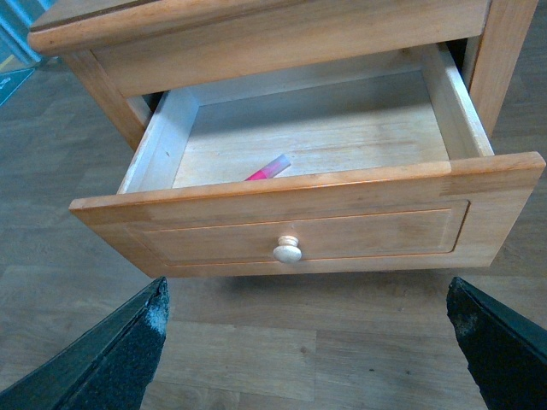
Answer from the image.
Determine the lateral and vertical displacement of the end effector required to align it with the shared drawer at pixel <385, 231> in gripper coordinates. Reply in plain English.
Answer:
The in-plane displacement from the gripper axis to the shared drawer at pixel <385, 231> amounts to 3.3 inches right and 3.5 inches down.
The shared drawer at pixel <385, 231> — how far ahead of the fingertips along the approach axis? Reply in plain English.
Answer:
Counting only the direction the gripper points, the shared drawer at pixel <385, 231> is ahead of the jaw tips by 6.4 inches.
